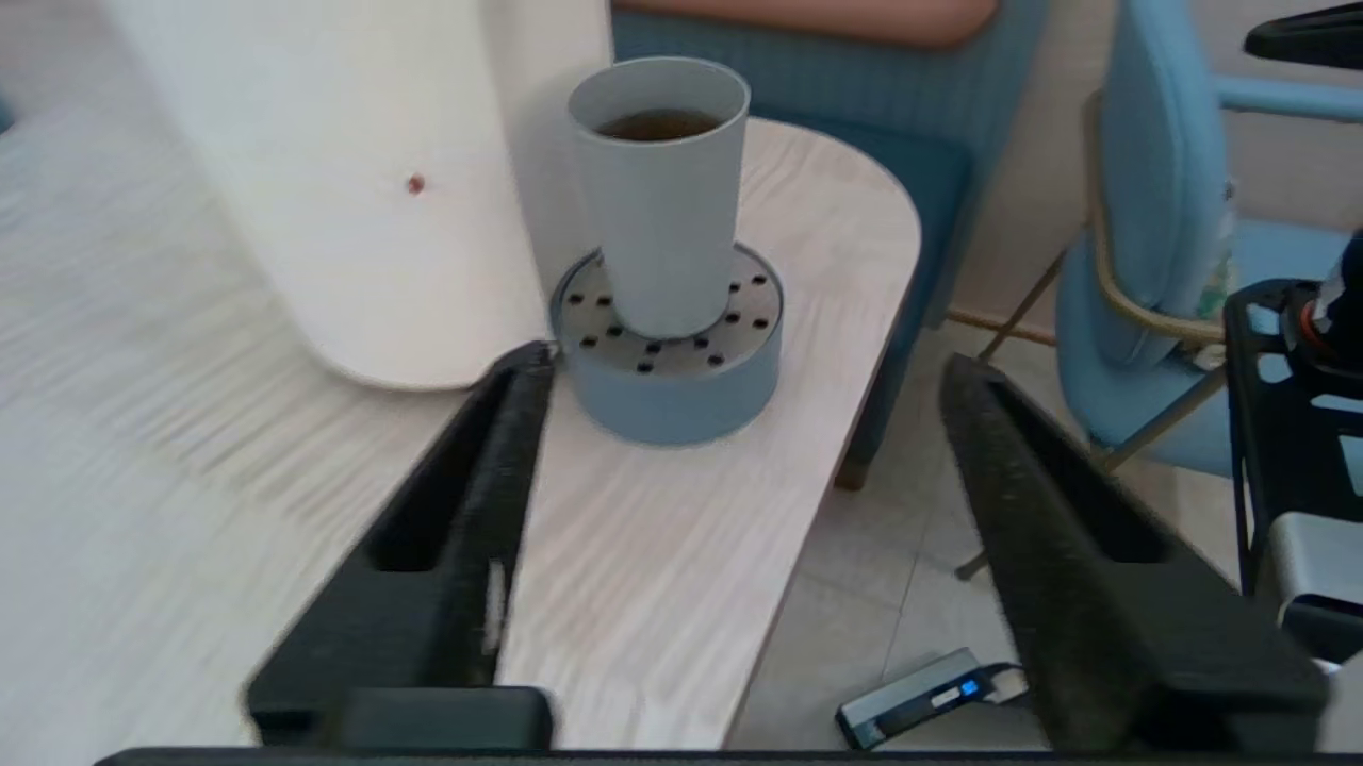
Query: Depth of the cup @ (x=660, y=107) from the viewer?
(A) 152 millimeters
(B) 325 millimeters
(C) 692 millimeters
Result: B
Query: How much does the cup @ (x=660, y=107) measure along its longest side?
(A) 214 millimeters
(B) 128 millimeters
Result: B
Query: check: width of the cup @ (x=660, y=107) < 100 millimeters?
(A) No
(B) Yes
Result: B
